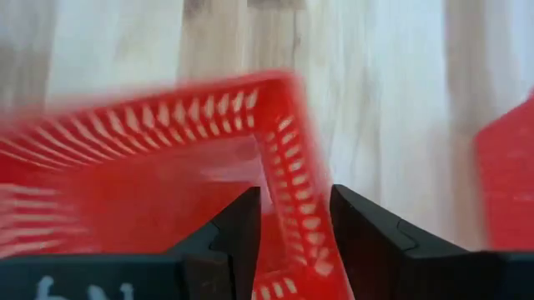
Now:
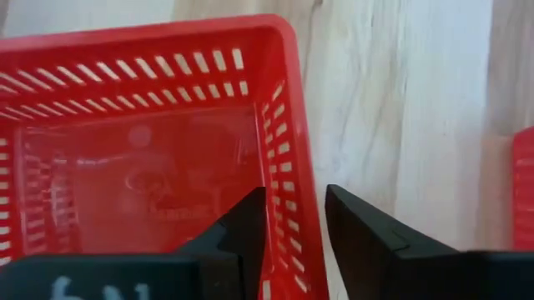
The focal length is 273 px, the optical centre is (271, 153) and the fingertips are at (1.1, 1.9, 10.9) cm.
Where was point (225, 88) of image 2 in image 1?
[236, 124]
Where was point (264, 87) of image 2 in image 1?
[269, 121]
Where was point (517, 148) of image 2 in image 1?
[478, 145]
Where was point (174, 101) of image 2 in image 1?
[193, 137]
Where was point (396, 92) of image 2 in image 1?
[371, 107]
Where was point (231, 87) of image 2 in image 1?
[240, 123]
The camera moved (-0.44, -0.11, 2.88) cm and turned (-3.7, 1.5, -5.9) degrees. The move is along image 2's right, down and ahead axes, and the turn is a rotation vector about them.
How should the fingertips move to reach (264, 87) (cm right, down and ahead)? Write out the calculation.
Same point in image 1: (269, 121)
Lens distortion: small, but there's too little parallax to triangulate reliably
Estimated depth ≈ 11.7 cm
Right of the camera = (x - centre x) × depth / focal length = (264 - 271) × 11.7 / 273 = -0.3 cm
Down from the camera = (y - centre y) × depth / focal length = (87 - 153) × 11.7 / 273 = -2.8 cm
From the fingertips = (right, down, depth) - fingertips = (-0.3, -2.8, 11.7) - (1.1, 1.9, 10.9) = (-1.4, -4.7, 0.8) cm
Between the fingers? no
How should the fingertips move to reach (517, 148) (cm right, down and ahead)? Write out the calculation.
Same point in image 1: (478, 145)
Lens distortion: small
Corrected for the turn = (478, 145) rotated by (3.7, -1.5, 5.9) degrees = (468, 148)
Parallax in x = 468 - 517 = -49 px
Pixels from centre = 468 - 271 = 197 px
Depth = (focal length × move right - pixels from centre × move ahead) / parallax = (273 × (-0.44) - 197 × 2.88) / (-49) = (-120.12 - 567.36) / (-49) = -687.48 / (-49) = 14.0 cm
Right of the camera ≈ 12.8 cm
Down from the camera ≈ -0.3 cm
From the fingertips = (right, down, depth) - fingertips = (12.8, -0.3, 14.0) - (1.1, 1.9, 10.9) = (11.7, -2.2, 3.1) cm
Between the fingers? no
